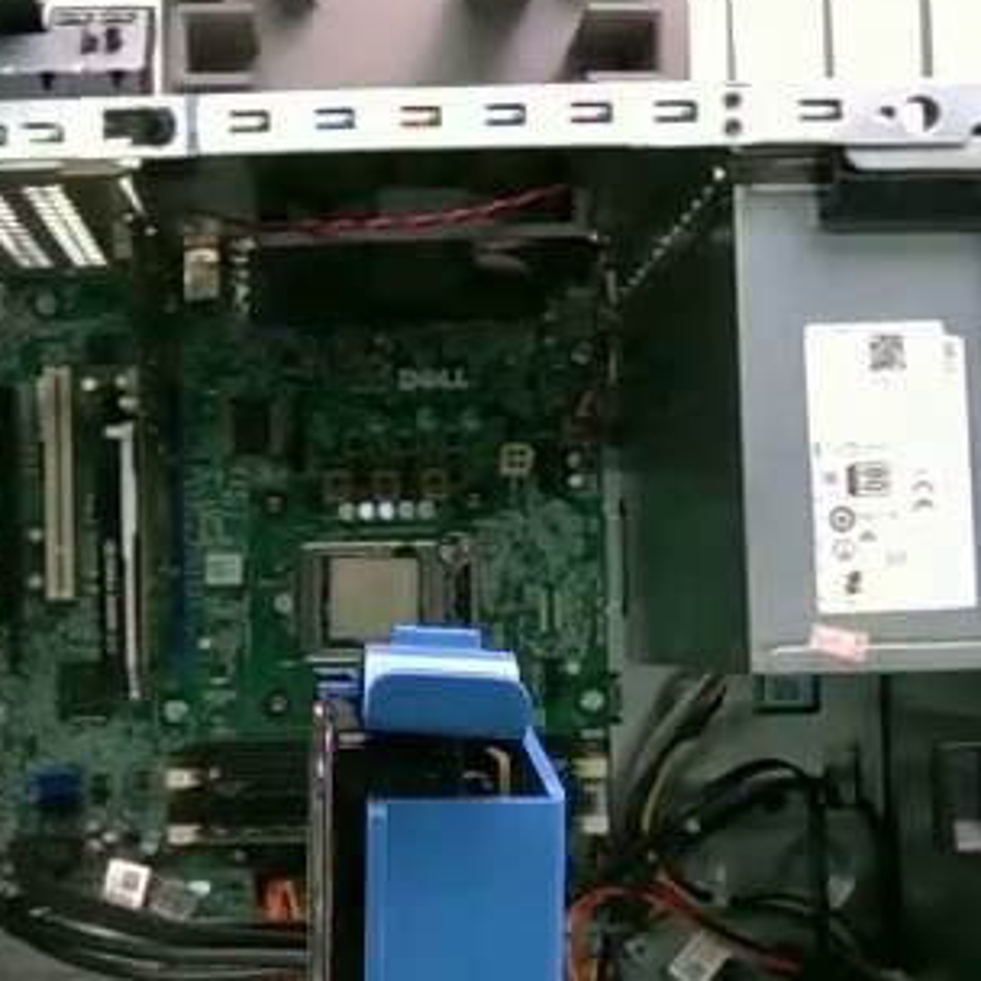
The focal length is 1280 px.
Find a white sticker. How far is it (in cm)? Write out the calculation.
Location: (889, 385)
Edge pixels: (885, 324), (897, 611)
Size in pixels = √((897 − 885)² + (611 − 324)²) = 287 px
Real size ≈ 7.7 cm
Distance = focal length × real size ÷ size in pixels = 1280 × 7.7 ÷ 287 = 34.3 cm
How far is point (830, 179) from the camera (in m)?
0.338
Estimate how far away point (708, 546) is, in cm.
37.7
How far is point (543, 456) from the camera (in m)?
0.481
